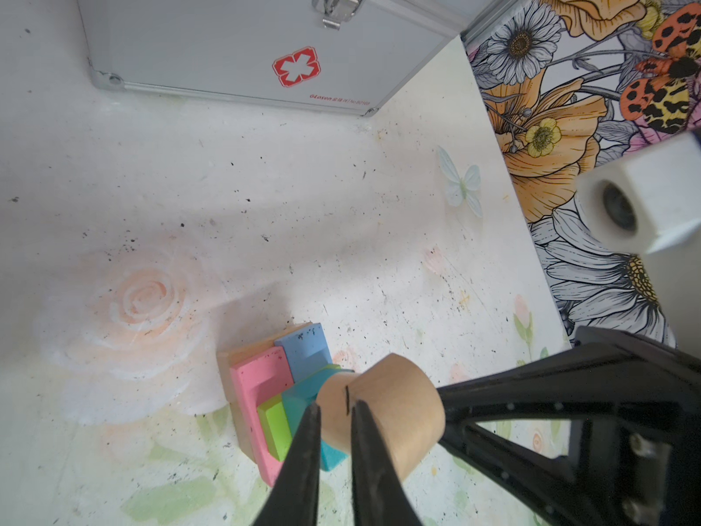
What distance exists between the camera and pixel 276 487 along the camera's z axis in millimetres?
66

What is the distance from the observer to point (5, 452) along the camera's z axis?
131mm

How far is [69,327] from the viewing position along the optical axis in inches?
5.96

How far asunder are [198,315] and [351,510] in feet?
0.58

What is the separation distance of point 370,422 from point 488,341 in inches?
13.58

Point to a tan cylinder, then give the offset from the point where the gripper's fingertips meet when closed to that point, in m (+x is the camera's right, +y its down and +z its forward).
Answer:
(387, 405), offset (0.017, -0.003, 0.006)

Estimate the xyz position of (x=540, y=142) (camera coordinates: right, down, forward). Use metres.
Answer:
(0.359, -0.214, 0.569)

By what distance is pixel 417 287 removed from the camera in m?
0.32

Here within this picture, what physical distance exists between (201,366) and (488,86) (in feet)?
2.28

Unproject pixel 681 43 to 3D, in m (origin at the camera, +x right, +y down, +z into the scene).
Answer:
(0.461, -0.286, 0.424)

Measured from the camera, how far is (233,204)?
0.716 ft

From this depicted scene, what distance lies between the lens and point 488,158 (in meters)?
0.50

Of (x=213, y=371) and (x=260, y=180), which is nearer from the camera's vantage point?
(x=213, y=371)

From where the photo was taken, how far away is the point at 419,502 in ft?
0.88

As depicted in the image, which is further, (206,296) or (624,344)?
(206,296)

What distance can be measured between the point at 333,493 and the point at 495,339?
27.3 centimetres

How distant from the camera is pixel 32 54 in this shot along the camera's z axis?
16.3 cm

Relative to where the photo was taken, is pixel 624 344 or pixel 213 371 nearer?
pixel 624 344
